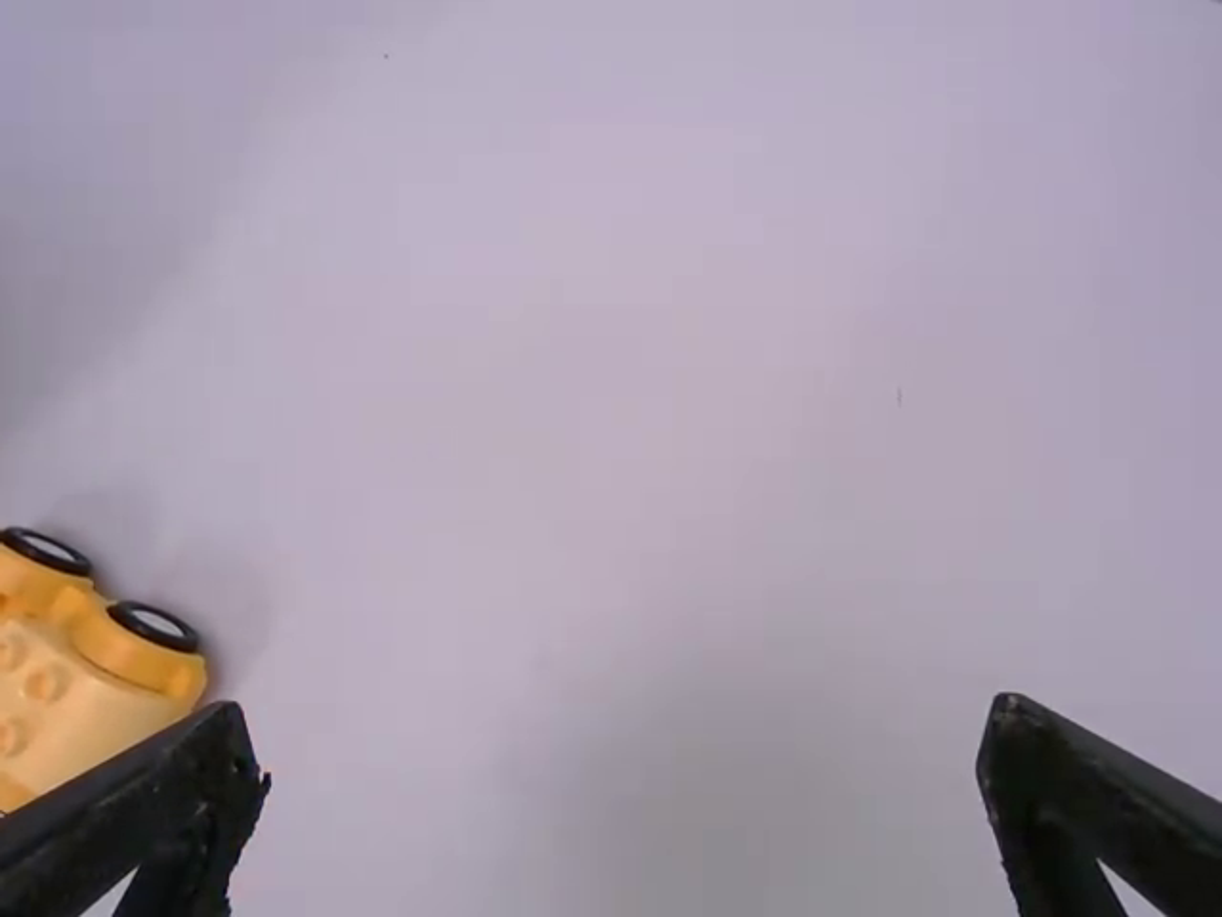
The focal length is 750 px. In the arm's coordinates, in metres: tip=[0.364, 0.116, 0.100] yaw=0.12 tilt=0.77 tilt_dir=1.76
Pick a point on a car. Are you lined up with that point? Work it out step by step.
Car: pixel (100, 673)
Spot straight below the gripper: (650, 723)
Offset right in the image ≈ -0.152 m
Offset up in the image ≈ 0.013 m
Image right, in the arm's axes = (cos(yaw), sin(yaw)) = (cos(0.12), sin(0.12)) = (0.993, 0.120)
Image up, in the arm's axes = (-sin(yaw), cos(yaw)) = (-0.120, 0.993)
Move = offset right * image right + offset up * image up = -0.152 * (0.993, 0.120) + 0.013 * (-0.120, 0.993) = (-0.152, -0.005) m
Goal = tip + move = (0.364, 0.116) + (-0.152, -0.005) = (0.212, 0.111) m
Distance to move = sqrt((-0.152)^2 + (-0.005)^2) = 0.152 m
Lined up (within 0.02 m)? 0.152 >= 0.02, so no
